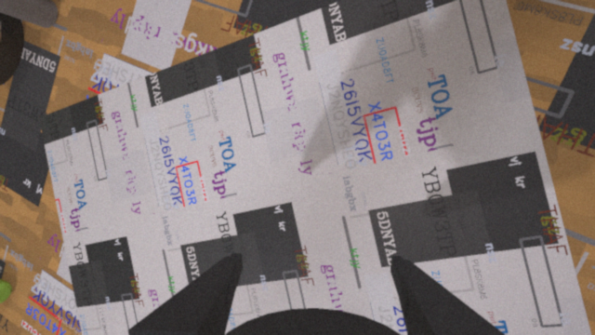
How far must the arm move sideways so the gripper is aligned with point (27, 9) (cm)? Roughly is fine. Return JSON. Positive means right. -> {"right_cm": -19}
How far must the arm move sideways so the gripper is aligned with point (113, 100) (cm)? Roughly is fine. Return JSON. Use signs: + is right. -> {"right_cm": -13}
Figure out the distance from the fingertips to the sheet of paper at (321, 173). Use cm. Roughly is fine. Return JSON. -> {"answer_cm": 5}
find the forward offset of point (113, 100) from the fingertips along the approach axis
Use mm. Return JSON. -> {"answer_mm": 90}
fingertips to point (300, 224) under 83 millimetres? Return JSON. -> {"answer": true}
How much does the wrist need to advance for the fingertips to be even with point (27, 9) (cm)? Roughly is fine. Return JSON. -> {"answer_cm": 10}
